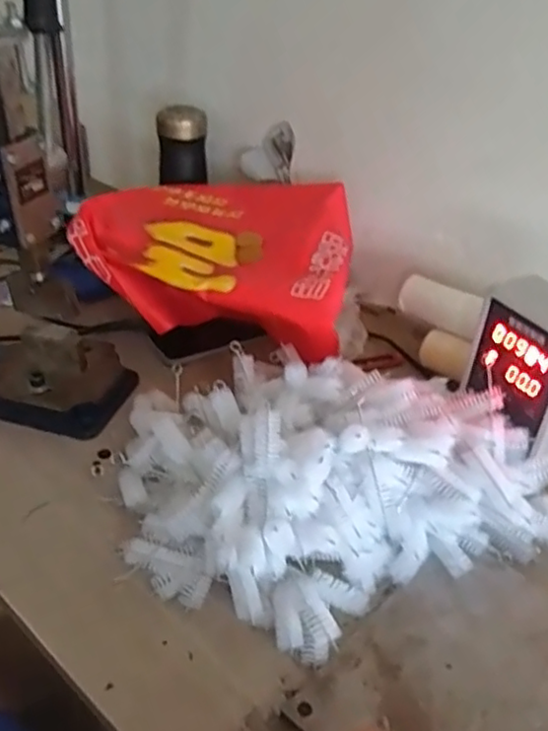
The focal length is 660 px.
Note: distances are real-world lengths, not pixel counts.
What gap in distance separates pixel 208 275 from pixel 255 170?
0.32m

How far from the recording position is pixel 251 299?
0.71 metres

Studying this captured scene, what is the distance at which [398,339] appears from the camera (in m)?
0.90

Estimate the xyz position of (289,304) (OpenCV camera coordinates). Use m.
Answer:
(0.016, -0.062, 0.691)

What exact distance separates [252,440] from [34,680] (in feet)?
1.66

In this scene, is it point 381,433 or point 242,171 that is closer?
point 381,433

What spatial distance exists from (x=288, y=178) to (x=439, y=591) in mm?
645

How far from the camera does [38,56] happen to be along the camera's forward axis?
1.913 feet

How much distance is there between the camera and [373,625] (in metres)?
0.49

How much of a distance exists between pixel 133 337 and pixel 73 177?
1.256ft

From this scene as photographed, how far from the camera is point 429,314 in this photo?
0.79 meters

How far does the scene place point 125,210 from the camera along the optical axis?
31.68 inches

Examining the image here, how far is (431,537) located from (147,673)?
24.9 cm

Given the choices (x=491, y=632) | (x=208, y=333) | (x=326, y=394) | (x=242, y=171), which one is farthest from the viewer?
(x=242, y=171)

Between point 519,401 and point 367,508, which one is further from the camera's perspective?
point 519,401

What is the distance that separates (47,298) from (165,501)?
9.13 inches

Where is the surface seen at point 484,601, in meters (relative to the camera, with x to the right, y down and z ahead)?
(0.169, 0.190, 0.518)

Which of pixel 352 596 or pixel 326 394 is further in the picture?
pixel 326 394

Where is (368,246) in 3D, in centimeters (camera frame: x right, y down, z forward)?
(12.8, -16.0, 90.7)

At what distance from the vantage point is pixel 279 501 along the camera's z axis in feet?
1.58

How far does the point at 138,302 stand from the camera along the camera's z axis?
29.34 inches

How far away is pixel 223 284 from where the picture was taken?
72.4 cm

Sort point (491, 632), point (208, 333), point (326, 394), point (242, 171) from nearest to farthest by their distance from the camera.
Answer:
point (491, 632) → point (326, 394) → point (208, 333) → point (242, 171)
